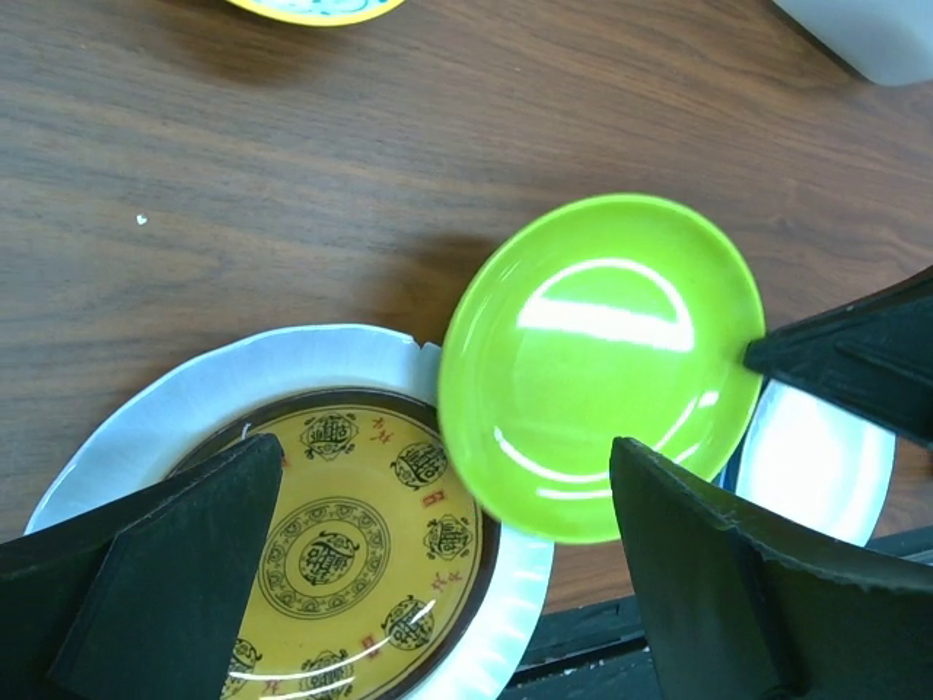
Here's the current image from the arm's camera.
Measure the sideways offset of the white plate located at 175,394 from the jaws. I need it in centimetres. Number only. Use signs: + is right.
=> -9.1
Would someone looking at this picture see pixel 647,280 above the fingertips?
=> Yes
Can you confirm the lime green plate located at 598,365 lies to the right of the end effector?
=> Yes
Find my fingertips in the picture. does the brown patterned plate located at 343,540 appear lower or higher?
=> Lower
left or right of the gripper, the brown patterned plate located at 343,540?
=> left
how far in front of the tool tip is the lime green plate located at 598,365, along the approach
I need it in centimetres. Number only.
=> 8.3
